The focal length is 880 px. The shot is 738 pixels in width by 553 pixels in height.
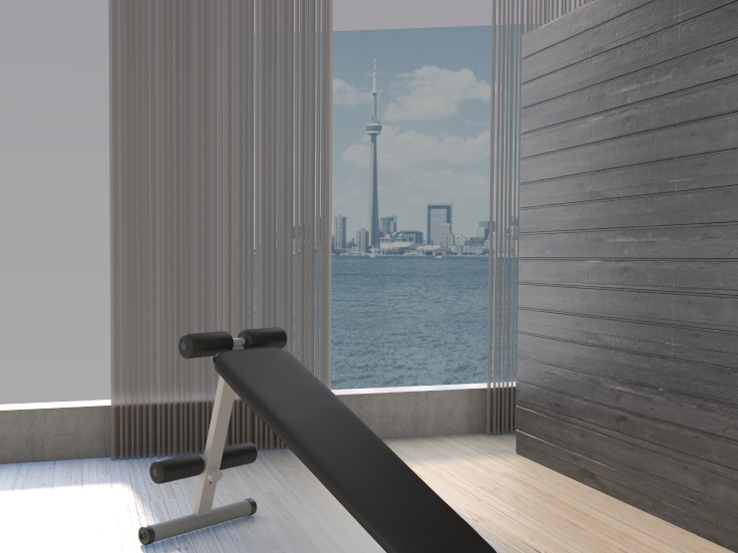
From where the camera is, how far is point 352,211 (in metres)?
34.6

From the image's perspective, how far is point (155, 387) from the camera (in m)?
4.45

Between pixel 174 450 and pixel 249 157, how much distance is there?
1.53m

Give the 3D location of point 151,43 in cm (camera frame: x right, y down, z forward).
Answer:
(-106, -114, 439)

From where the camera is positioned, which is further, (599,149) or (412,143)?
(412,143)

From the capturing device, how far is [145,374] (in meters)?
4.40

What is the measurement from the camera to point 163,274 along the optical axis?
4.42 m

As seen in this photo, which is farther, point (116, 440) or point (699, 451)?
point (116, 440)

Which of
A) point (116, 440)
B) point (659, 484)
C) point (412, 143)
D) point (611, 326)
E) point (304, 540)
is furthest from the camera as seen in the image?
point (412, 143)

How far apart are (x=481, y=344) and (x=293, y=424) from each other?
31344 mm

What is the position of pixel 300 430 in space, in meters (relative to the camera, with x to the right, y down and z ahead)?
(-0.21, 0.48, 2.74)

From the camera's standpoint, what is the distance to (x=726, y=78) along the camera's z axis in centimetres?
306

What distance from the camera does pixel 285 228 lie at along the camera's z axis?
4.63 metres

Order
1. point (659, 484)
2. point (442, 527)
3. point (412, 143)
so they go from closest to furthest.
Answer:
point (442, 527) < point (659, 484) < point (412, 143)

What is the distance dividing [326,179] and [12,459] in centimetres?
208

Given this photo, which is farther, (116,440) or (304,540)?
(116,440)

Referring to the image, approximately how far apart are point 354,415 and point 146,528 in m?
0.84

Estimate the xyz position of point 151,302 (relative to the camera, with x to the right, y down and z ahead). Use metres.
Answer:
(-1.08, 0.13, 4.40)

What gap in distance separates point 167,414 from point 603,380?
7.08ft

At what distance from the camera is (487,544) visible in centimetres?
261

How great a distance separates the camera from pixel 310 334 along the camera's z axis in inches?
183

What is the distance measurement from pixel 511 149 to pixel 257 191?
57.8 inches

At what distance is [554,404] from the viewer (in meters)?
4.16
